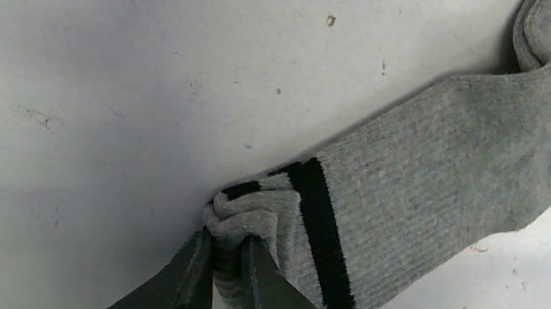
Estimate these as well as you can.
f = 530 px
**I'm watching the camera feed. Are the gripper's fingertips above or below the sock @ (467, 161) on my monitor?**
below

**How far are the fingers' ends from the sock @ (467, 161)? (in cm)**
9.1

